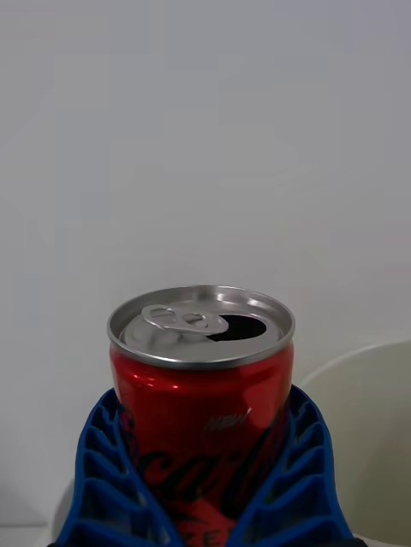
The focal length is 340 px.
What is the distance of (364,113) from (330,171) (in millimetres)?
53

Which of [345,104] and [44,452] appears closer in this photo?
[345,104]

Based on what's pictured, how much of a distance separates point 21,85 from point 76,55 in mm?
80

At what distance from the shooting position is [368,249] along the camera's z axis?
31.7 centimetres

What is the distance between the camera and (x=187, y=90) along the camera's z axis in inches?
12.80

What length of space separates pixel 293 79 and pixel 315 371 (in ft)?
0.950

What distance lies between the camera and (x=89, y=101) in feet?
1.177

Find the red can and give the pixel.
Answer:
[203,402]

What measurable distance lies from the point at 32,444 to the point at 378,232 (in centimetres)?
64.6

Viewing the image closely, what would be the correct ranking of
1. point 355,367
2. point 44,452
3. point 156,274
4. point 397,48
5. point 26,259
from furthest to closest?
point 44,452
point 26,259
point 156,274
point 355,367
point 397,48

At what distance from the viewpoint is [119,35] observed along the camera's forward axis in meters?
0.331

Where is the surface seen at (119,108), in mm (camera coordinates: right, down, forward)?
(-90, -175, 352)

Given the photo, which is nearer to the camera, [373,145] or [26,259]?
[373,145]

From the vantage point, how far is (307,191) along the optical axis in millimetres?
318

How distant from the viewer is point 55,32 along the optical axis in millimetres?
349

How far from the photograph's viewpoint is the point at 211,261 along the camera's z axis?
1.225ft

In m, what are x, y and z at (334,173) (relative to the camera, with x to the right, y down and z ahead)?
(0.119, -0.093, 0.306)

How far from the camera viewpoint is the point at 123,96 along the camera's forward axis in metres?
0.347
